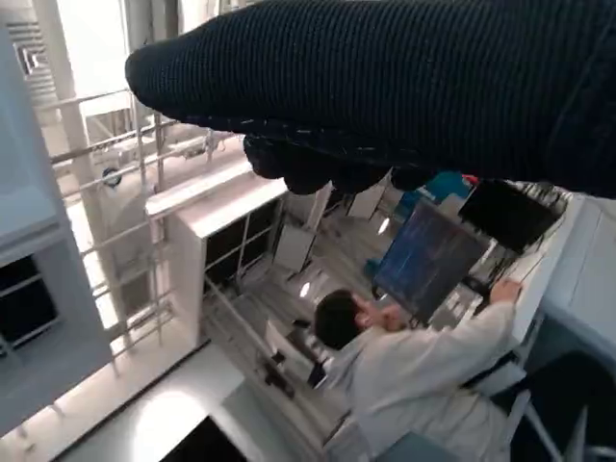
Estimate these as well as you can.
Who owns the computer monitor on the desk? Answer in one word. Unknown
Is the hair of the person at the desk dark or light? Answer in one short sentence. The person's hair is dark.
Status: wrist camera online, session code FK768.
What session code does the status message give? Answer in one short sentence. The session code is FK768.
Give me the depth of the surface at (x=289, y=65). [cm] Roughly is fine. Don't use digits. Six centimetres
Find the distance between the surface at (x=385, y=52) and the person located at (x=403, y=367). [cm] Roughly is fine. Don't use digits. One hundred three centimetres
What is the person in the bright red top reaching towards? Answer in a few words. The top is pale, not red.
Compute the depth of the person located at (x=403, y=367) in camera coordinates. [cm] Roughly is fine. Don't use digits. Ninety-nine centimetres
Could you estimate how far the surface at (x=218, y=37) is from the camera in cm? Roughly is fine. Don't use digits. Seven centimetres
